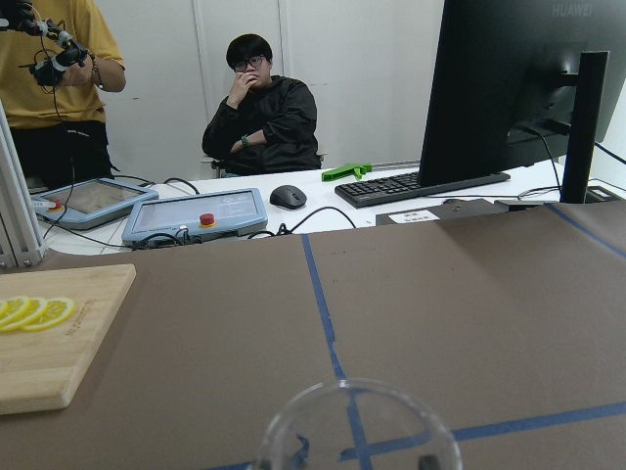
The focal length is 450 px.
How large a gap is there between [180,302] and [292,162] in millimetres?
1452

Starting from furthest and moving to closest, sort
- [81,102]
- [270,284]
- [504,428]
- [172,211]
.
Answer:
[81,102], [172,211], [270,284], [504,428]

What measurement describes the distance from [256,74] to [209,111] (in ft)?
1.58

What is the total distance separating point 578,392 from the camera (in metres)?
0.38

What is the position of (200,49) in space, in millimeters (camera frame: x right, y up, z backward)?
(-580, 934, -2297)

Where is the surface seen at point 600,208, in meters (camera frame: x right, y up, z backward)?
(0.460, 0.041, -0.726)

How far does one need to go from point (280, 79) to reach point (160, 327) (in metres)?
1.81

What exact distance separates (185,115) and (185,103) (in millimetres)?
60

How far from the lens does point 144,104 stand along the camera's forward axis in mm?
2346

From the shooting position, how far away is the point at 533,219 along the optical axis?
2.295ft

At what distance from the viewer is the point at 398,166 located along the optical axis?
4.385 ft

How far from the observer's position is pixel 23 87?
1.44m

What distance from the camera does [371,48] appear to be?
8.009ft

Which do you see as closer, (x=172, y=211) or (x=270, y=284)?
(x=270, y=284)

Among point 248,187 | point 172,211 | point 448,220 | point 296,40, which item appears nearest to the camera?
point 448,220

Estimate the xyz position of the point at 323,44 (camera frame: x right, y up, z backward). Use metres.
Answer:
(0.048, 0.999, -2.393)

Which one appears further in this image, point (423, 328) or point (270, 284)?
point (270, 284)

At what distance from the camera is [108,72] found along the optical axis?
4.997 ft

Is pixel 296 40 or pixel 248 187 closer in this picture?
pixel 248 187

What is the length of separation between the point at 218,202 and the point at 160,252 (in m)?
0.41

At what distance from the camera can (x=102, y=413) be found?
0.38 metres

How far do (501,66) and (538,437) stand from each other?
57.5cm

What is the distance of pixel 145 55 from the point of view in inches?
89.10
